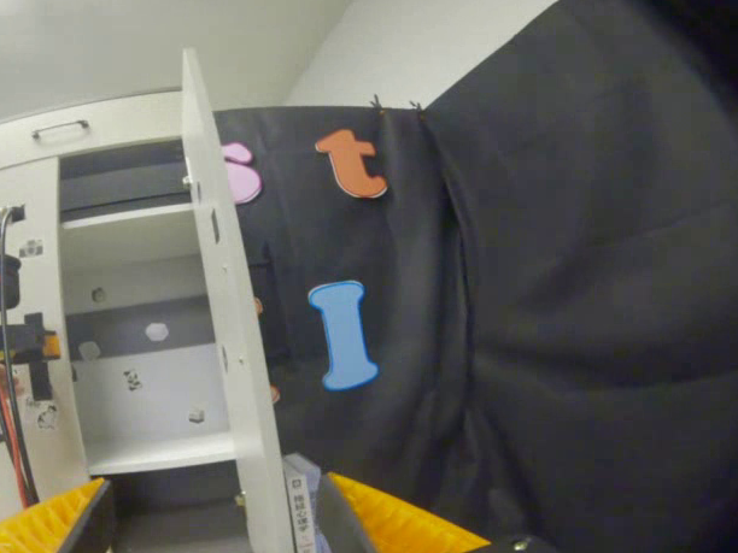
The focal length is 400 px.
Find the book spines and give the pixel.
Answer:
(302, 513)

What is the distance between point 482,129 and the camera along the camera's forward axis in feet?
3.871

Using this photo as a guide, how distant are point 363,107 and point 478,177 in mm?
524

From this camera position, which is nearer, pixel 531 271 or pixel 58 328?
pixel 58 328

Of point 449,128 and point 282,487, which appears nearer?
point 282,487

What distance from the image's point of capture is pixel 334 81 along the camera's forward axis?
1.991 metres

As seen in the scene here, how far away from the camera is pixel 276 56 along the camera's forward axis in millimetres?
2081

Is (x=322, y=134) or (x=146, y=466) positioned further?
(x=322, y=134)

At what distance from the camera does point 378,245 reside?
1141 mm

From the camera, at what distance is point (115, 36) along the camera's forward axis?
1346 millimetres

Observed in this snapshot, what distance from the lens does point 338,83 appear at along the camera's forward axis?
195.3 cm

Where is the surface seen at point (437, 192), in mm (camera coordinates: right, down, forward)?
(248, -317, 1280)

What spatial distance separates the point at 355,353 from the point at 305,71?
87.57 inches

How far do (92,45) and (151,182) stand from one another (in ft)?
5.173

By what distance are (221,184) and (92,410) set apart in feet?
2.233

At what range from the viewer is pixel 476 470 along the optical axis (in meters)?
1.056

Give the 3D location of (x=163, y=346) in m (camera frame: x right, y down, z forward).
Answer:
(-0.446, 0.173, 0.745)

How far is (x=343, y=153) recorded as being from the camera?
1.219 m
